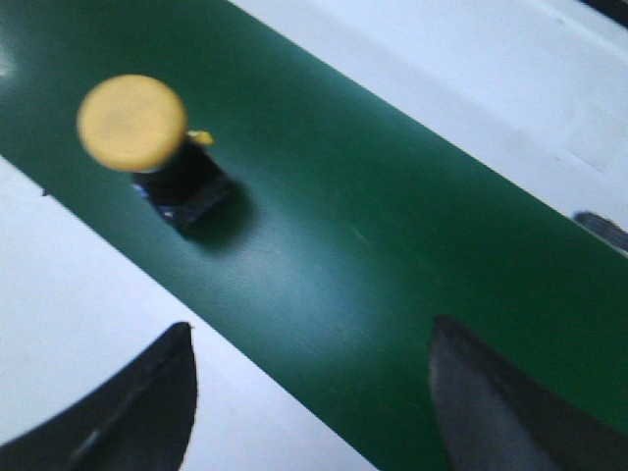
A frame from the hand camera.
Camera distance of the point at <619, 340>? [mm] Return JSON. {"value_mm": 224}
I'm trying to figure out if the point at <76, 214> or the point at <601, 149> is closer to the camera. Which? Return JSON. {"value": "point at <76, 214>"}
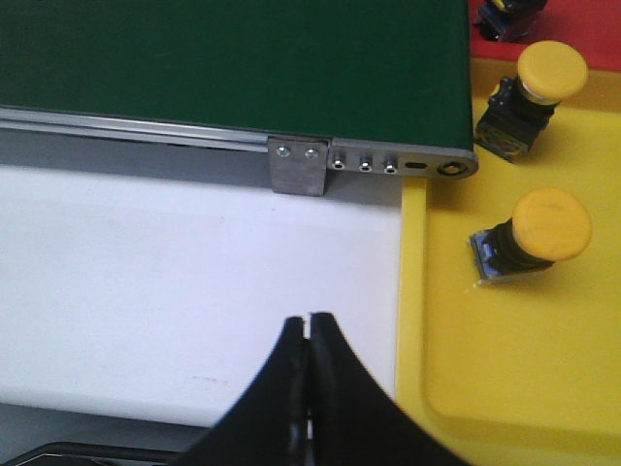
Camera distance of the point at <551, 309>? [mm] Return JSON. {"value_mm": 293}
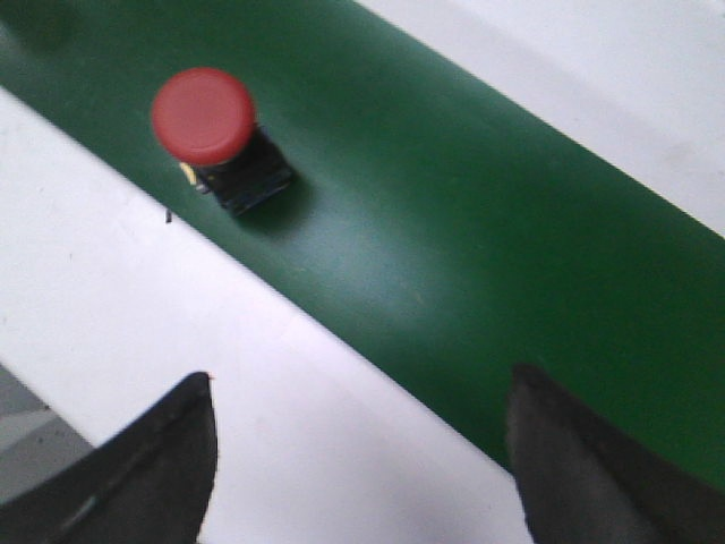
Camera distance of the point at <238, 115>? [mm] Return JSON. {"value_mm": 197}
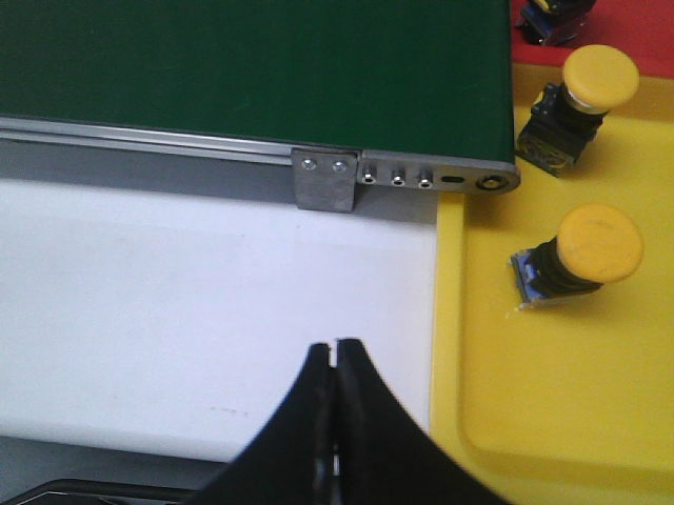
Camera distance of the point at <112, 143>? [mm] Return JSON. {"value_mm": 262}
